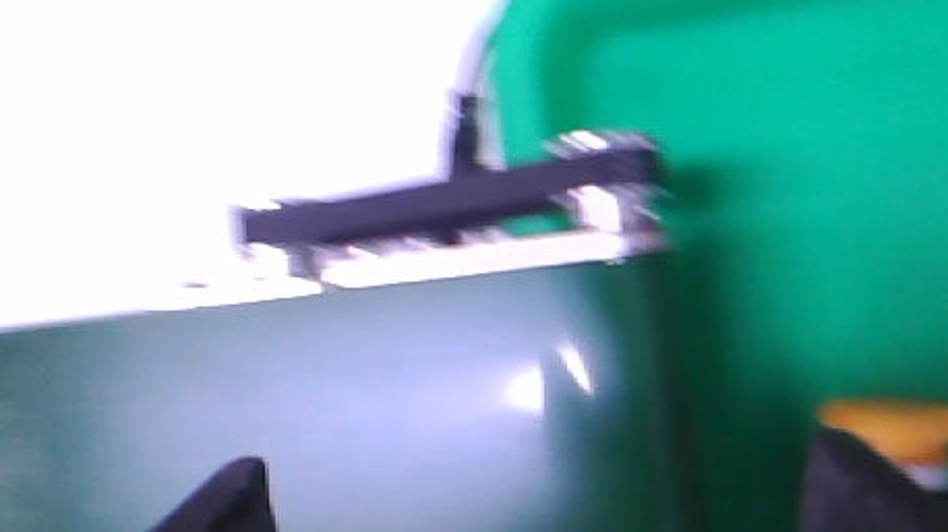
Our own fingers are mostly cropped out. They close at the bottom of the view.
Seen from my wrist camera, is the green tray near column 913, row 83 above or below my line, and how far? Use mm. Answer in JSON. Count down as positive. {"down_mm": -13}
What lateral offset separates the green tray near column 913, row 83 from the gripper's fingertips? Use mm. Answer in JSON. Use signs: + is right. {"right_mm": 102}
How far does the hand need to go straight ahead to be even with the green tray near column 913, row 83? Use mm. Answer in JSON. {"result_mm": 183}
